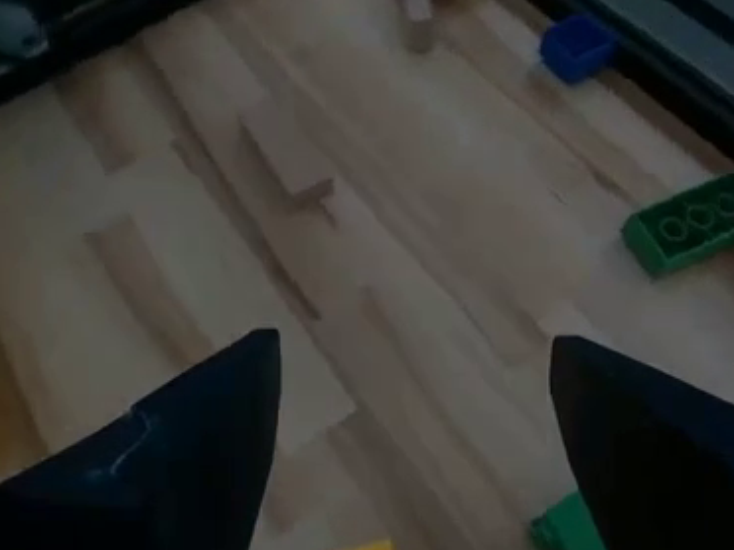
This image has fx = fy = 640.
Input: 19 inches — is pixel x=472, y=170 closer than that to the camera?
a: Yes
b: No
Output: a
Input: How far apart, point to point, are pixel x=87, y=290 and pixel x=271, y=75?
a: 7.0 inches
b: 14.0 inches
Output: a
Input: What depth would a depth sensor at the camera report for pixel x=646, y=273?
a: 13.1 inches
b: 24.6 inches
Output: a
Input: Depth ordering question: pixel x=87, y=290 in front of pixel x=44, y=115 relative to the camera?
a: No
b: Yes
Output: b
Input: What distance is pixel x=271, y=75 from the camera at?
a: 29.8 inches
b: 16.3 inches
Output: b
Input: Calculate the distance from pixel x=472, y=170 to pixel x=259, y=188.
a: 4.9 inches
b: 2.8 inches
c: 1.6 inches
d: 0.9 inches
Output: a
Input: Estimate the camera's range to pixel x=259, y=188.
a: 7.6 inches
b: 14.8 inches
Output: b
